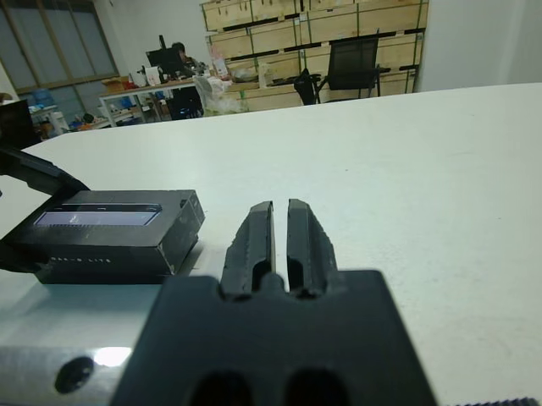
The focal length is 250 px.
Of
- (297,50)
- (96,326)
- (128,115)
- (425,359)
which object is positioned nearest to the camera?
(425,359)

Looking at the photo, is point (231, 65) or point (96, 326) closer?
point (96, 326)

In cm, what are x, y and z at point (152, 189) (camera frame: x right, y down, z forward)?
(-14.9, -3.3, 29.4)

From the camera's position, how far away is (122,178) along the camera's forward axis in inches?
13.48

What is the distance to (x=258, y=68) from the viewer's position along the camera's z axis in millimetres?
2473

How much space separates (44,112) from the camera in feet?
8.985

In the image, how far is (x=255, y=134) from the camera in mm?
441

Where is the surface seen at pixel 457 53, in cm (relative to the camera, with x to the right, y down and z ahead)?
(136.7, -126.1, 189.7)

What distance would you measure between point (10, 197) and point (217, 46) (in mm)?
2712

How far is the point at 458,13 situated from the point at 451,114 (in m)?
2.198

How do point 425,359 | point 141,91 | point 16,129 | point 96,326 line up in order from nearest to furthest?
point 425,359 → point 96,326 → point 16,129 → point 141,91

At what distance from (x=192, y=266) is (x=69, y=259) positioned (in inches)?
2.87

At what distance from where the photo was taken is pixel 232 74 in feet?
8.400

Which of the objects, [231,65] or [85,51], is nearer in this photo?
[231,65]

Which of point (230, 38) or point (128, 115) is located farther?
point (128, 115)

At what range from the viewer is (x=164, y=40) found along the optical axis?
10.736 ft

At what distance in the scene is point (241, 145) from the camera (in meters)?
0.398

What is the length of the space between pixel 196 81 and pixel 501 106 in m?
2.520

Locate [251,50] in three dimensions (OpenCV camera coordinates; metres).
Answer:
(-0.269, -1.612, 2.415)

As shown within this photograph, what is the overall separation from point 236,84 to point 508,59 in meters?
2.258

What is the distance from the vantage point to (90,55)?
367.2cm

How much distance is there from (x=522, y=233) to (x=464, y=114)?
302mm

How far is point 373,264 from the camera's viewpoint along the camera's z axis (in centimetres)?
14.6
